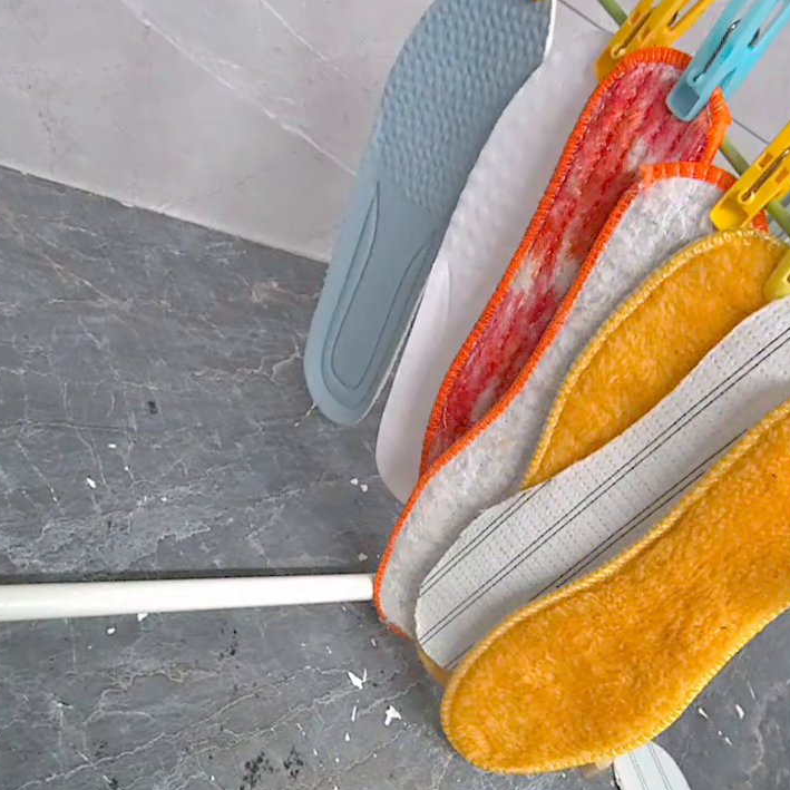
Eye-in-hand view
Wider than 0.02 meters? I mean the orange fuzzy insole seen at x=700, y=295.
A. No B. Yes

B

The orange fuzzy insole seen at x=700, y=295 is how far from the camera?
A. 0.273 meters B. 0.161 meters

A

